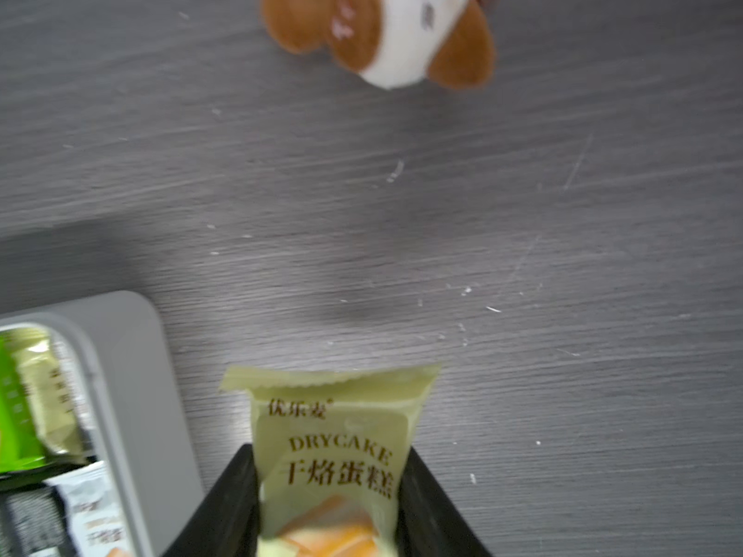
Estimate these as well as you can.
Input: From the camera's view, which side of the pale yellow packet at column 335, row 424 faces away from the white packet at column 96, row 525, left or right, so a sideways reach there won't hit the white packet at column 96, row 525?
Output: Right.
Input: If the arm must grab whichever item is horizontally nearer the left edge of the image, which does it take, the pale yellow packet at column 335, row 424 or the white packet at column 96, row 525?
Output: The white packet.
Input: Taking image rows numbered from the top, is the row of the white packet at column 96, row 525 minus the row of the pale yellow packet at column 335, row 424 negative or positive?
Output: Positive.
